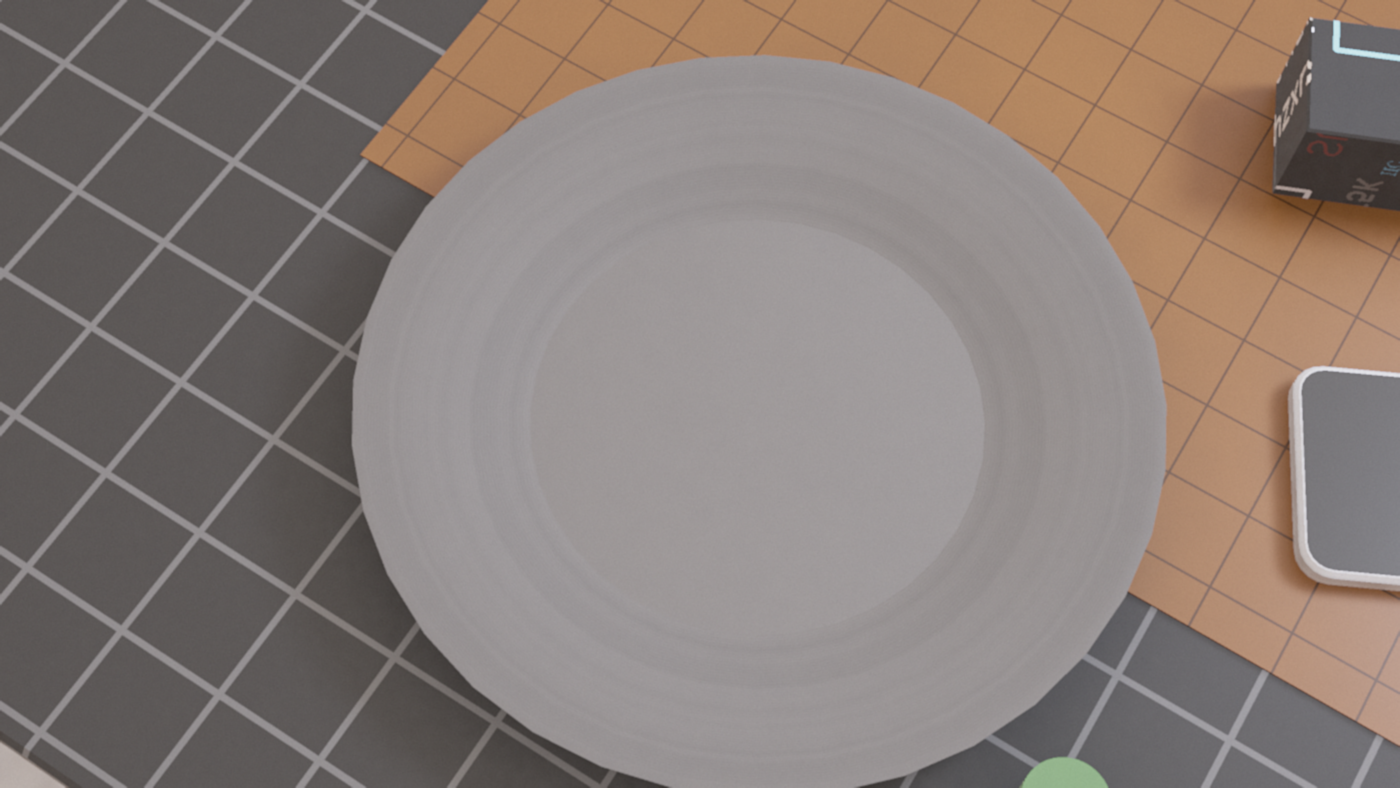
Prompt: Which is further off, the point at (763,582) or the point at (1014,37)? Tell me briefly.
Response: The point at (1014,37).

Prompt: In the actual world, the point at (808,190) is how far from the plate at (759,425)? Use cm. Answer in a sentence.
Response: It comes to 8.2 centimeters.

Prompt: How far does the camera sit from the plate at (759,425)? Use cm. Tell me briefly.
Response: 57.1 centimeters, roughly.

